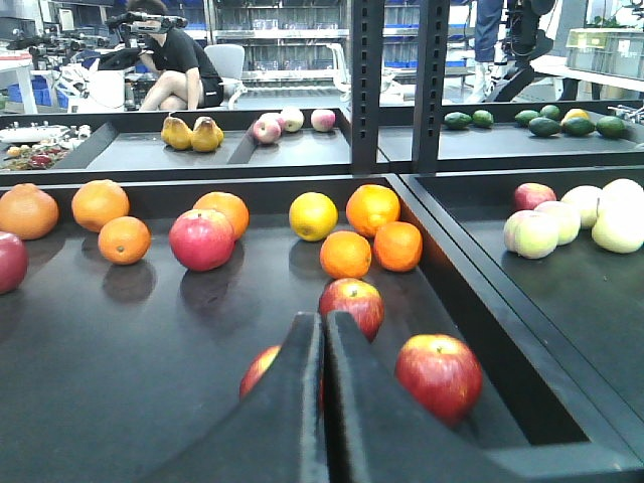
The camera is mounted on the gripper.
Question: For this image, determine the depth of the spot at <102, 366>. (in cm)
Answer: 52.1 cm

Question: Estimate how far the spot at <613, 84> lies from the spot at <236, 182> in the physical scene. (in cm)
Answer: 221.7 cm

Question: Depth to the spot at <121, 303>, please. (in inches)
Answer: 26.8 in

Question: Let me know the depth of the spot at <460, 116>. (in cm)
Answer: 166.8 cm

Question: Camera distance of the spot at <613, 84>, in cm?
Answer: 240.9 cm

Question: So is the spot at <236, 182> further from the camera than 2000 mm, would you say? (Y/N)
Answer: N

